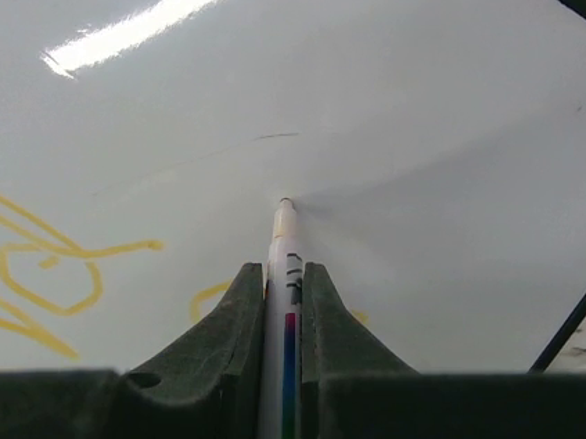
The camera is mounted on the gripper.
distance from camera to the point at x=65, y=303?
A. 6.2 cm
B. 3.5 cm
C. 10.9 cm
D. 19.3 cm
D. 19.3 cm
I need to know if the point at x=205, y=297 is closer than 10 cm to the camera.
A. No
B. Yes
A. No
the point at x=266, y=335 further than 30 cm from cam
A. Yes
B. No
B. No
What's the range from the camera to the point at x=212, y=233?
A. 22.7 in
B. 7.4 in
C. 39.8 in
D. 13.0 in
B. 7.4 in
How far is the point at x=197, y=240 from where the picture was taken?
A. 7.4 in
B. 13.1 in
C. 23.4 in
A. 7.4 in
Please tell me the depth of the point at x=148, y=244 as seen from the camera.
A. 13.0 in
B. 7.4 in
B. 7.4 in
